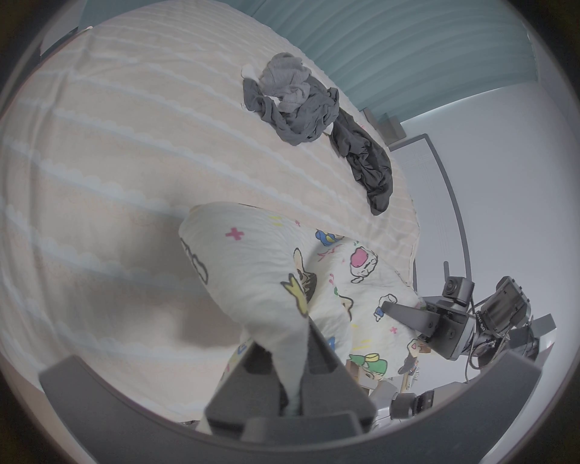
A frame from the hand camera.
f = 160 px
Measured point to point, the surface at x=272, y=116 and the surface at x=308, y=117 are 3 in apart.
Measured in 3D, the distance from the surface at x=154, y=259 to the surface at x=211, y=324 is 4 in.
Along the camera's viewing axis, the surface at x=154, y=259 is 5 in out.
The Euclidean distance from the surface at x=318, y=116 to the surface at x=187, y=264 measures 15 in.
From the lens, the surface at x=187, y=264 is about 6 in away.
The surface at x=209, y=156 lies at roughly 7 in from the camera.
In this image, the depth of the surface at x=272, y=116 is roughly 11 in.
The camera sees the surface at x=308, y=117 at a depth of 11 in.
